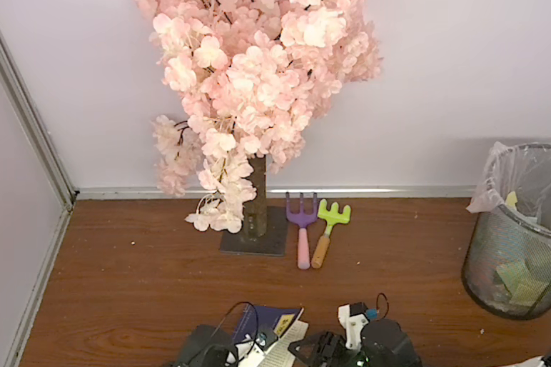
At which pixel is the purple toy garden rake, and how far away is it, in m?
(302, 218), 1.185 m
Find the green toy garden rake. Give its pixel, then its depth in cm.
(330, 218), 118.7 cm
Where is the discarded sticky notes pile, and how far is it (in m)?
(525, 289), 0.917 m
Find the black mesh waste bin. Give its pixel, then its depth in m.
(511, 268), 0.941 m
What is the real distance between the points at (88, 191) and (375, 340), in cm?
88.2
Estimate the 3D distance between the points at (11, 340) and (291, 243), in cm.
61.1
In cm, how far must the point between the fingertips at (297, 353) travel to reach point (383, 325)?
20.4
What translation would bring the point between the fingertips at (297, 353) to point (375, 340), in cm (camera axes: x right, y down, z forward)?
10.3, -5.7, -16.9
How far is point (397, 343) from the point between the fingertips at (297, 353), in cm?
23.3
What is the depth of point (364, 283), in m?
1.089
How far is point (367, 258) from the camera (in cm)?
111.3
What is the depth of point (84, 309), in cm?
107.1
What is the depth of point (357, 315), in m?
0.863
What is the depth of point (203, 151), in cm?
74.1
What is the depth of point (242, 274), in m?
1.113
